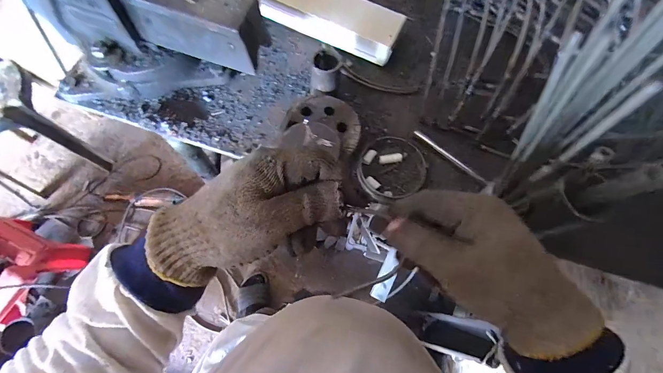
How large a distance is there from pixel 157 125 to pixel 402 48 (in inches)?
15.19

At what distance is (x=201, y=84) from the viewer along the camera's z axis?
0.469 m

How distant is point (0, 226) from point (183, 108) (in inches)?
44.90

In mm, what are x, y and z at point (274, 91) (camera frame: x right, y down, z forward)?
(-89, -148, 483)

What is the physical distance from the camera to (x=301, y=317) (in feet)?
1.015

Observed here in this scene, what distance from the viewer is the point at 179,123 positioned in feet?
1.436

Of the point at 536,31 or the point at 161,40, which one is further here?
the point at 161,40

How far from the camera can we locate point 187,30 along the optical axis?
36.9 centimetres

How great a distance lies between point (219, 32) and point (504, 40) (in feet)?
1.122

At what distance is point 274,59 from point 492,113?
0.337m

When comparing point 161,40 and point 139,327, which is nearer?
point 139,327

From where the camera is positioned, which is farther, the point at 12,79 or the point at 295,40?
the point at 12,79

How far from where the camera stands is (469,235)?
21.2 centimetres

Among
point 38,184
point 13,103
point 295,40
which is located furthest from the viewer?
point 38,184

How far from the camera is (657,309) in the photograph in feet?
1.520

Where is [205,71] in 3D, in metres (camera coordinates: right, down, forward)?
(-0.187, -0.171, 0.461)

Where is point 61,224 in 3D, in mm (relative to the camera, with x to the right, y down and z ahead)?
(-1134, 160, 1301)

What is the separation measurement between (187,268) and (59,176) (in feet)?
5.054

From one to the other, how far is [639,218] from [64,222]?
1801 mm

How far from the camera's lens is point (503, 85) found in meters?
0.386

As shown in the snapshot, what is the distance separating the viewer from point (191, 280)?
22.2 cm

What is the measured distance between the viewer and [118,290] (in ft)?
0.680

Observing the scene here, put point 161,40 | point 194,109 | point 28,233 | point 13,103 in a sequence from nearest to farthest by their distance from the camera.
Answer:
point 161,40, point 194,109, point 13,103, point 28,233
